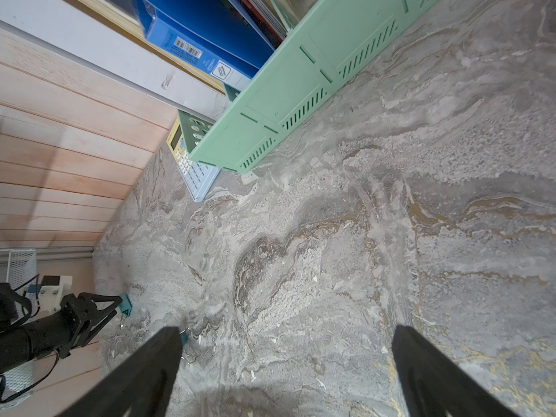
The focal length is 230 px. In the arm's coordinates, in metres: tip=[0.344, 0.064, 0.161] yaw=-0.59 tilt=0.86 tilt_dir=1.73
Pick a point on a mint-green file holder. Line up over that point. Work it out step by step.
Mint-green file holder: pixel (344, 31)
Going straight down, the gripper lands at: (391, 283)
Gap right in the image ≈ -0.013 m
Gap up in the image ≈ 0.201 m
Image right, in the arm's axes = (cos(yaw), sin(yaw)) = (cos(-0.59), sin(-0.59)) = (0.831, -0.556)
Image up, in the arm's axes = (-sin(yaw), cos(yaw)) = (0.556, 0.831)
Move = gap right × image right + gap up × image up = -0.013 × (0.831, -0.556) + 0.201 × (0.556, 0.831) = (0.101, 0.174) m
Goal = tip + move = (0.344, 0.064) + (0.101, 0.174) = (0.445, 0.238) m
Length of the move = √(0.101² + 0.174²) = 0.201 m
Lined up already (within 0.02 m)? 0.201 ≥ 0.02, so no
